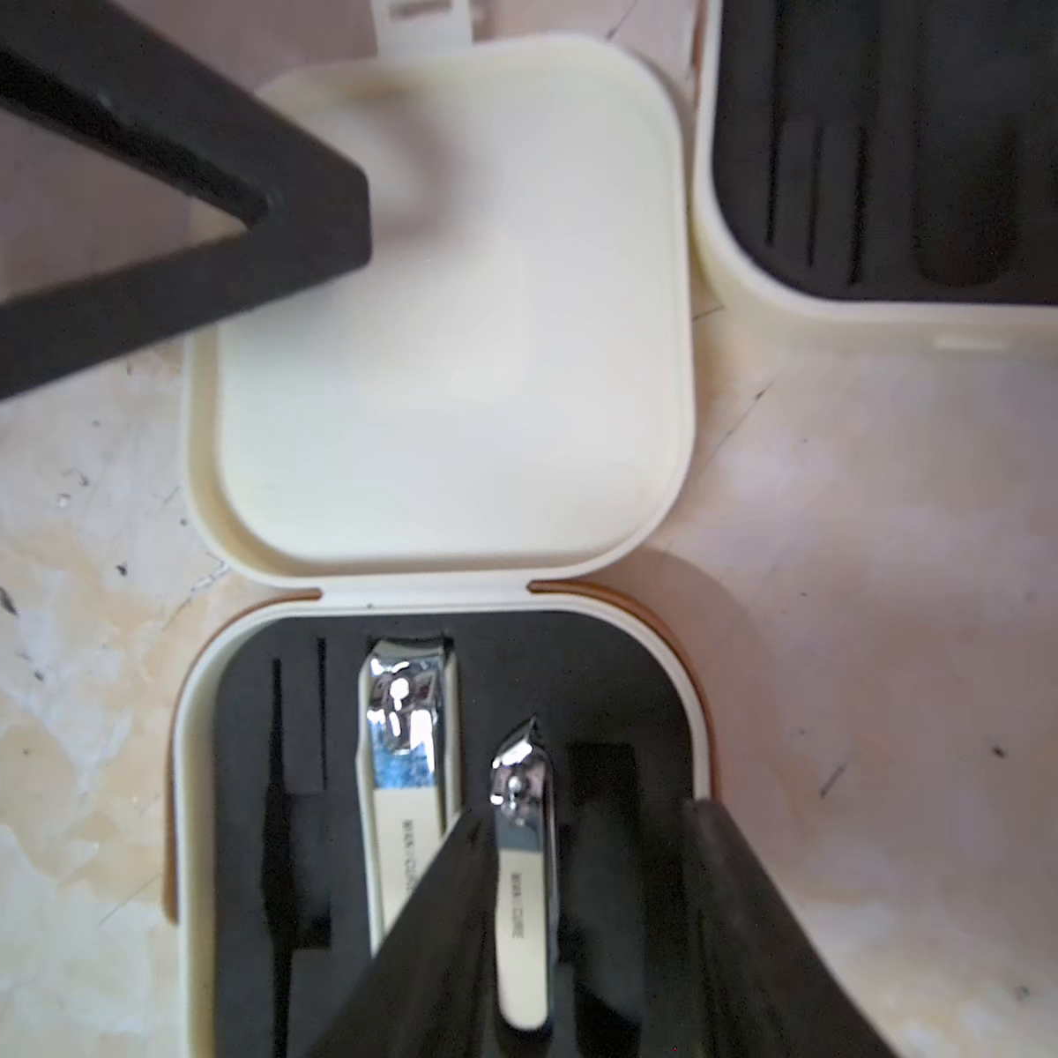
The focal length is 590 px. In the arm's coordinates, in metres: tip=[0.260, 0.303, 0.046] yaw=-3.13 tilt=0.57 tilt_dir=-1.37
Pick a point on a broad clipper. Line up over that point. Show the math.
Broad clipper: pixel (404, 733)
Going straight down, the gripper lands at: (596, 805)
Gap right in the picture ≈ -0.038 m
Gap up in the picture ≈ 0.012 m
Picture right, in the arm's axes = (cos(yaw), sin(yaw)) = (cos(-3.13), sin(-3.13)) = (-1.000, -0.012)
Picture up, in the arm's axes = (-sin(yaw), cos(yaw)) = (0.012, -1.000)
Move = gap right * picture right + gap up * picture up = -0.038 * (-1.000, -0.012) + 0.012 * (0.012, -1.000) = (0.038, -0.012) m
Goal = tip + move = (0.260, 0.303) + (0.038, -0.012) = (0.298, 0.291) m
Length of the move = sqrt(0.038^2 + (-0.012)^2) = 0.040 m
Lined up before the move (within 0.02 m)? 0.040 >= 0.02, so no
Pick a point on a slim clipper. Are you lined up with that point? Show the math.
Slim clipper: pixel (524, 870)
Going straight down, the gripper lands at: (596, 805)
Gap right in the picture ≈ -0.013 m
Gap up in the picture ≈ -0.012 m
Picture right, in the arm's axes = (cos(yaw), sin(yaw)) = (cos(-3.13), sin(-3.13)) = (-1.000, -0.012)
Picture up, in the arm's axes = (-sin(yaw), cos(yaw)) = (0.012, -1.000)
Move = gap right * picture right + gap up * picture up = -0.013 * (-1.000, -0.012) + (-0.012) * (0.012, -1.000) = (0.013, 0.012) m
Goal = tip + move = (0.260, 0.303) + (0.013, 0.012) = (0.273, 0.315) m
Length of the move = sqrt(0.013^2 + 0.012^2) = 0.018 m
Lined up (within 0.02 m)? 0.018 < 0.02, so yes
